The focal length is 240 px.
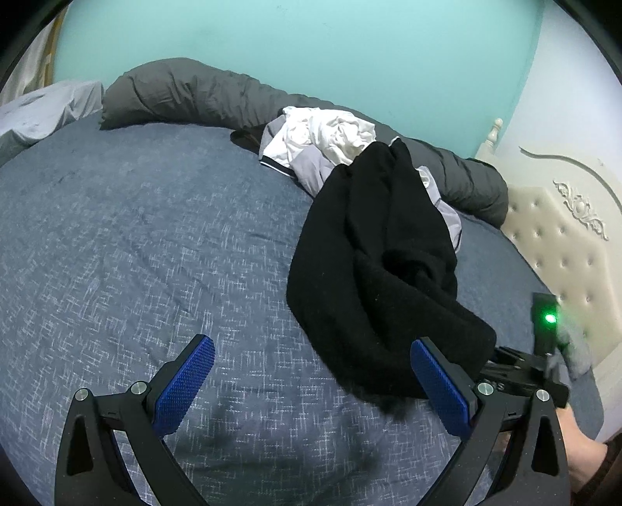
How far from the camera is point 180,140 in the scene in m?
0.505

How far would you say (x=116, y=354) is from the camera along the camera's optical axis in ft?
0.488

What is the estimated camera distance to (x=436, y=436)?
0.199m

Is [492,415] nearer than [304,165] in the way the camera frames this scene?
Yes

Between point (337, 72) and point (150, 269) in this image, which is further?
point (337, 72)

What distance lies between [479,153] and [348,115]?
1.076 meters

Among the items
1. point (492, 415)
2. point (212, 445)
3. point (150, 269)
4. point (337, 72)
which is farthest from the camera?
point (337, 72)

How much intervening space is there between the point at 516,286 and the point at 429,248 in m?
0.523

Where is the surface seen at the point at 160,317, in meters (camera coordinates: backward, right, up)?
(-0.195, -0.146, -0.050)

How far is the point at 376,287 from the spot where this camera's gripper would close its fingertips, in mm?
115

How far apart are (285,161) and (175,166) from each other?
0.831ft

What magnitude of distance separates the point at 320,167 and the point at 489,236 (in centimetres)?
80.9

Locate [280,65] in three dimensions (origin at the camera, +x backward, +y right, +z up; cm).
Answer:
(-78.2, -13.5, 88.0)

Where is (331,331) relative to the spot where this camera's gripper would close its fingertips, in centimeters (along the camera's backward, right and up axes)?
(-9.5, 1.9, -2.9)

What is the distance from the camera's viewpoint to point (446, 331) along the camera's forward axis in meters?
0.179

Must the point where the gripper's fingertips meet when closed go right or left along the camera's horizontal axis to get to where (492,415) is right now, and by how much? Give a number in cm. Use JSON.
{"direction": "right", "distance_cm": 5.6}

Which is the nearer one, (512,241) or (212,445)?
(212,445)

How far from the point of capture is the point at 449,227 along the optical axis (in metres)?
0.515

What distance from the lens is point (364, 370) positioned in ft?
0.654

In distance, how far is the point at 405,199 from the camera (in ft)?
1.348

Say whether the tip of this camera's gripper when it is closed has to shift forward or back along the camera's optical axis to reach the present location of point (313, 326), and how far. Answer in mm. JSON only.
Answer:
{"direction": "forward", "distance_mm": 110}

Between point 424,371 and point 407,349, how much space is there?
111 millimetres

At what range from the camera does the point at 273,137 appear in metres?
0.560

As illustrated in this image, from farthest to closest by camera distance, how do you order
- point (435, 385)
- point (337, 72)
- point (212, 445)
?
point (337, 72) > point (212, 445) > point (435, 385)

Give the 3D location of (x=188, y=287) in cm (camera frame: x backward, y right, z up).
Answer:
(-23.2, -13.2, -2.5)

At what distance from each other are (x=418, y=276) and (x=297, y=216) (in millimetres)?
241

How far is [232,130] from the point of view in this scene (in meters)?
0.643
